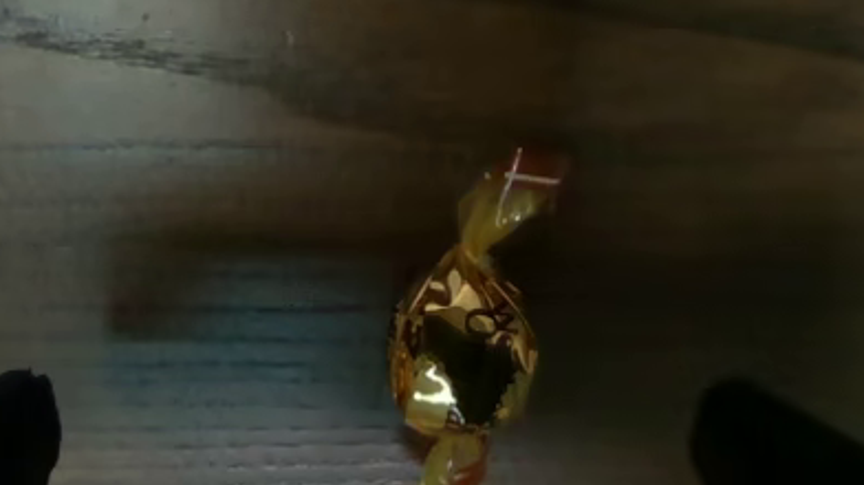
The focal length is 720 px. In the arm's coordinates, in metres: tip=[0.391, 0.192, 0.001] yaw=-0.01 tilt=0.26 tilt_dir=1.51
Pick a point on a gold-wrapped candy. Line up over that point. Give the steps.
Gold-wrapped candy: at (461, 333)
Spot straight below the gripper: (383, 367)
Gap right in the picture ~ 0.011 m
Gap up in the picture ~ 0.006 m
Picture right, in the arm's axes = (cos(yaw), sin(yaw)) = (cos(-0.01), sin(-0.01)) = (1.000, -0.010)
Picture up, in the arm's axes = (-sin(yaw), cos(yaw)) = (0.010, 1.000)
Move = gap right * picture right + gap up * picture up = 0.011 * (1.000, -0.010) + 0.006 * (0.010, 1.000) = (0.011, 0.006) m
New position = tip + move = (0.391, 0.192) + (0.011, 0.006) = (0.402, 0.198) m
Length of the move = sqrt(0.011**2 + 0.006**2) = 0.013 m
Lined up already (within 0.02 m)? 0.013 < 0.02, so yes
